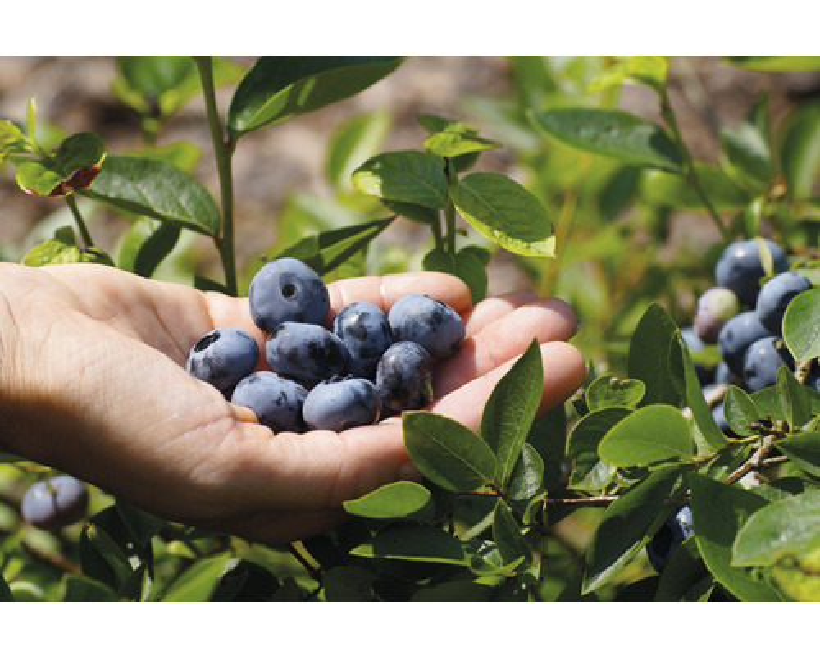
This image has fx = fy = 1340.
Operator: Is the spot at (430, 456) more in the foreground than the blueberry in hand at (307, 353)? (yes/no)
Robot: yes
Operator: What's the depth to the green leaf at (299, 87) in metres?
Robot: Around 0.334 meters.
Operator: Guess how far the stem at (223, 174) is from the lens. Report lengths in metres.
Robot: Close to 0.335 meters.
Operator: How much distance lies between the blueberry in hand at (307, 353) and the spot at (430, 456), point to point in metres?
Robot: 0.060 meters or so.
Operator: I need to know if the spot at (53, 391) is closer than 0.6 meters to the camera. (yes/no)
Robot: yes
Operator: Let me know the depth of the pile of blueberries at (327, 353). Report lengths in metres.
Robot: 0.318 meters from the camera.
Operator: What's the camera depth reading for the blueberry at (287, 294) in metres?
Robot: The depth is 0.326 meters.
